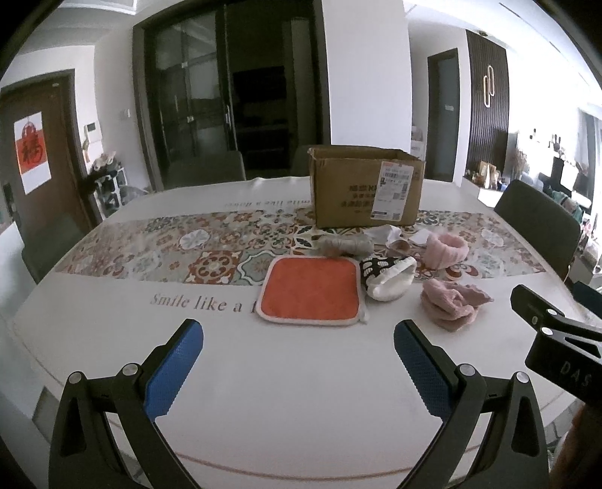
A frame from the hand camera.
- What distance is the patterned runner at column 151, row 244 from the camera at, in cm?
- 49.6 centimetres
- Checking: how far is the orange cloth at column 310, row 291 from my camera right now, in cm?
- 33.6 centimetres
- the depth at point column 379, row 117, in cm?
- 133.7 centimetres
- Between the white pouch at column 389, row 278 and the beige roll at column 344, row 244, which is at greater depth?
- the beige roll
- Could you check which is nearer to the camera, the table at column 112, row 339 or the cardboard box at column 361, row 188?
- the table
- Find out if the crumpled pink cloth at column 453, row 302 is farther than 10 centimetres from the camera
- yes
